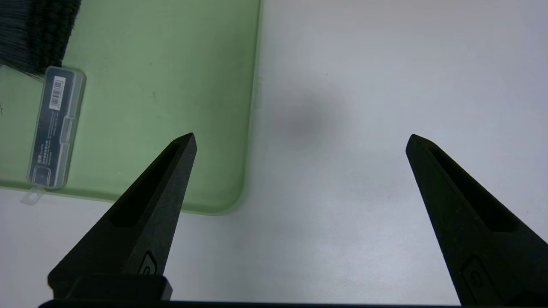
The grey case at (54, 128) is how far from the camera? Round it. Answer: The camera is 28 cm from the grey case at (54, 128).
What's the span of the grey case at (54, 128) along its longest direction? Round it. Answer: I'd put the grey case at (54, 128) at 13 cm.
